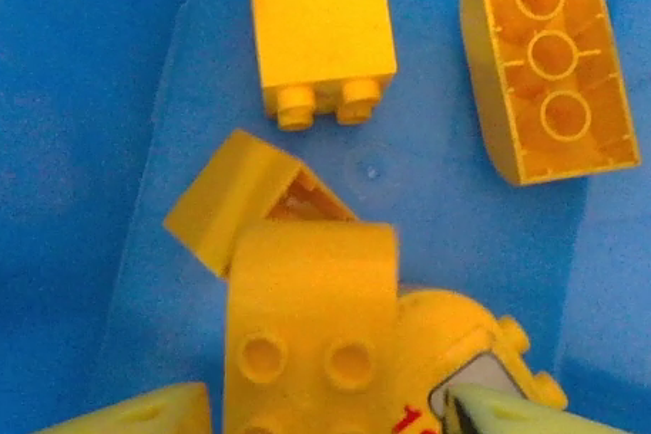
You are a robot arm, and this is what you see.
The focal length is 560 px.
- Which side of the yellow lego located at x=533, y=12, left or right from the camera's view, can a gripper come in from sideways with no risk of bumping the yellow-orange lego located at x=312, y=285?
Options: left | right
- right
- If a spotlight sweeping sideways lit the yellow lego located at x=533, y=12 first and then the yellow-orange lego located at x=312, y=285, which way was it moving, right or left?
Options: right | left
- left
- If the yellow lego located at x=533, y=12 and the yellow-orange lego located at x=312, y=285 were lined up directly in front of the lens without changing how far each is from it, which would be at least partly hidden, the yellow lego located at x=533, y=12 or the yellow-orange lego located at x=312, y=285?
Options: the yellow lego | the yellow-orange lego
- the yellow lego
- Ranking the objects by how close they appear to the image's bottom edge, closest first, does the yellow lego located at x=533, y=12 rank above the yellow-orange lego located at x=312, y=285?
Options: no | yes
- no
